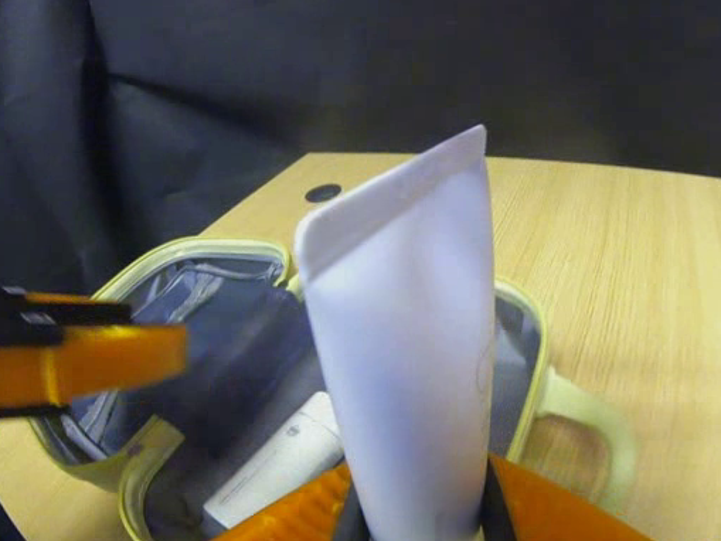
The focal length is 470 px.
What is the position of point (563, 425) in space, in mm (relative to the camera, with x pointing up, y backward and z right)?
(-124, -278, 137)

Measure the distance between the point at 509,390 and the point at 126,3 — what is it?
0.943 m

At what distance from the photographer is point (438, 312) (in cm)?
8.7

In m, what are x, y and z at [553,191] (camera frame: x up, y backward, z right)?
(0.113, -0.527, 0.239)

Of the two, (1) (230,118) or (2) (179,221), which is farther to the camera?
(2) (179,221)

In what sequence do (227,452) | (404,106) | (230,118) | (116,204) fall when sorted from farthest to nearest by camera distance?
1. (116,204)
2. (230,118)
3. (404,106)
4. (227,452)

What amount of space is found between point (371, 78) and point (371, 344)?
0.589 metres

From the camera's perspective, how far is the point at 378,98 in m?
0.606

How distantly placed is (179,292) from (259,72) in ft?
1.376

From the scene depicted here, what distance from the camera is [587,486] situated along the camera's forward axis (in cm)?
23.9

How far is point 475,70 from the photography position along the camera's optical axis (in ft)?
1.641

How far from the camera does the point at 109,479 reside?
9.72 inches

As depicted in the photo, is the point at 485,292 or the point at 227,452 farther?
the point at 227,452

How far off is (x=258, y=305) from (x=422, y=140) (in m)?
0.404

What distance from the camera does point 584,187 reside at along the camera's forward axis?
517 mm

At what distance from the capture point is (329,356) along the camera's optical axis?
0.085 m

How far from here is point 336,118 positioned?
0.672 metres

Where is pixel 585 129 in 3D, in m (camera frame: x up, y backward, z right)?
(0.201, -0.493, 0.275)

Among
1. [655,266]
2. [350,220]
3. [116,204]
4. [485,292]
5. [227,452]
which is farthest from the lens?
[116,204]

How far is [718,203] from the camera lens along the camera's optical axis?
42.1 cm

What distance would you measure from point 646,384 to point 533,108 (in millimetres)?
397

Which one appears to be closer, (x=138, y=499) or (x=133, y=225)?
(x=138, y=499)

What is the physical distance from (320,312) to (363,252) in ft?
0.046
